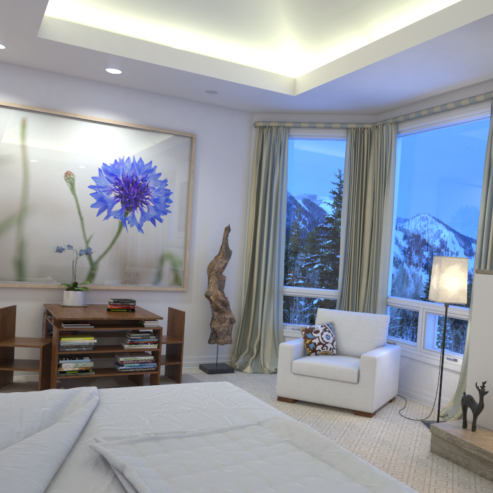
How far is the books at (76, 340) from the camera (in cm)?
413.3
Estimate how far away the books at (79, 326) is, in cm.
411.4
